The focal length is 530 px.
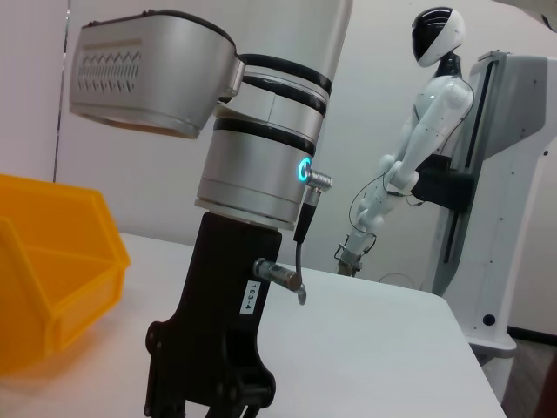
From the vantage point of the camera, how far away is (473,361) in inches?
21.34

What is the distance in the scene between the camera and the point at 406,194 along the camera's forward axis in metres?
1.858

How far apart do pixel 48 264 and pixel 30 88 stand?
356 millimetres

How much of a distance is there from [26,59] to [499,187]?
1636mm

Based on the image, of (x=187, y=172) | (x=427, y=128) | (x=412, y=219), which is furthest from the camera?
(x=412, y=219)

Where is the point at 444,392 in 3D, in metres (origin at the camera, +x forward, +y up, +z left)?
(0.470, -0.159, -0.150)

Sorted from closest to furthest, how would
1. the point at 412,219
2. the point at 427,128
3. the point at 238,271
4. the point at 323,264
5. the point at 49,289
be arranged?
1. the point at 238,271
2. the point at 49,289
3. the point at 427,128
4. the point at 412,219
5. the point at 323,264

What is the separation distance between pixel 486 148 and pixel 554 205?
3.563ft

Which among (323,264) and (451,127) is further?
(323,264)

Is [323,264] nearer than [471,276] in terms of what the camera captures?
No

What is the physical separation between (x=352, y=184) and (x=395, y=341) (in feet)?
6.886

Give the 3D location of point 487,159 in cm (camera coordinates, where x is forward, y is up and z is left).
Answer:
(188.7, 18.2, -75.8)

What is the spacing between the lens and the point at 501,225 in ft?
6.280

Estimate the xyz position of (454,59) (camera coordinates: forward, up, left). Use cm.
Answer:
(193.9, 55.0, -65.8)

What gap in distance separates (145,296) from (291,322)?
0.526ft

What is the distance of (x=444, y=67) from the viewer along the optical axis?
1.940 meters

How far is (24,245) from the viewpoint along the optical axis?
0.484 m

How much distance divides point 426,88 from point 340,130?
68.1 centimetres

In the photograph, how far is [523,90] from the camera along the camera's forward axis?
1811 mm

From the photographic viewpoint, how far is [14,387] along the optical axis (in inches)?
14.75

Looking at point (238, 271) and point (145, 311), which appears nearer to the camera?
point (238, 271)

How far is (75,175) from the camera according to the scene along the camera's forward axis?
0.827 meters

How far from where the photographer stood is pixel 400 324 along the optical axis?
610 mm
